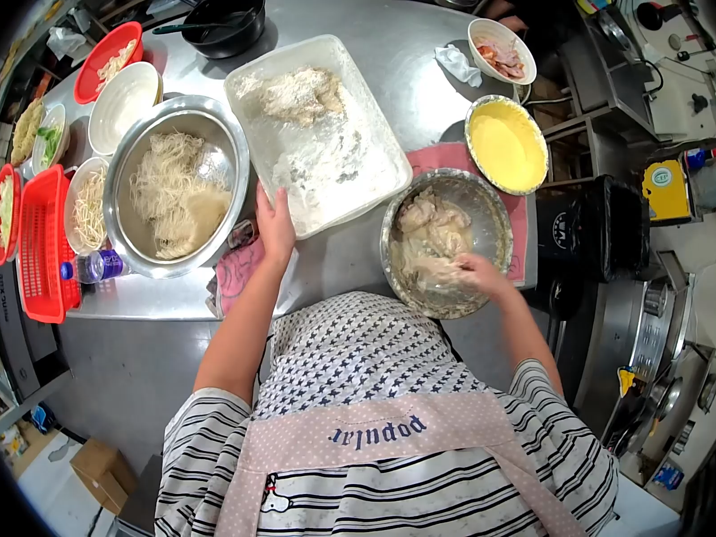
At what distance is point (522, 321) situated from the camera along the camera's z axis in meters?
0.379

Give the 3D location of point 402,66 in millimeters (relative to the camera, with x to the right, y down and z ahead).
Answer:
(105, -500, 539)

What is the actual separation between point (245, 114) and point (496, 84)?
25.69 inches

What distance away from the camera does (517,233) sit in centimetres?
61.3

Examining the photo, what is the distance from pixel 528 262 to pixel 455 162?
1.084 ft

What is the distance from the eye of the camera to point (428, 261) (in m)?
0.513

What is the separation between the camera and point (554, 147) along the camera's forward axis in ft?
4.055

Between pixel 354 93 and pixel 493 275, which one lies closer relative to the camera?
pixel 493 275

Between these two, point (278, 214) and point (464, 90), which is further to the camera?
point (464, 90)

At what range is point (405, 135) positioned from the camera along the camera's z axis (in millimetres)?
558

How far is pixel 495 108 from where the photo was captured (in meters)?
0.509

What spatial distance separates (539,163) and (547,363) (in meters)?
0.472

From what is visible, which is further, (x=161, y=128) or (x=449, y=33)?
(x=449, y=33)

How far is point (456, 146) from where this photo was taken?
1.848ft

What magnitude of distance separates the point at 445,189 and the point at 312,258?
315 millimetres

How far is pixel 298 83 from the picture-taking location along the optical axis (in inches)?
17.08

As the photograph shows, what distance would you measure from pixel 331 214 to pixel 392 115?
0.876ft

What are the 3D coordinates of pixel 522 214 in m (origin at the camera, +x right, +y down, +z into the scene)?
(0.423, -0.137, 0.608)

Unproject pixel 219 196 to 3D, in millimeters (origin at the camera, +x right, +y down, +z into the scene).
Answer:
(-271, -137, 475)

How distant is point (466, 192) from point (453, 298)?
0.749 feet

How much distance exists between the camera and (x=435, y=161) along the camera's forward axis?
567 millimetres
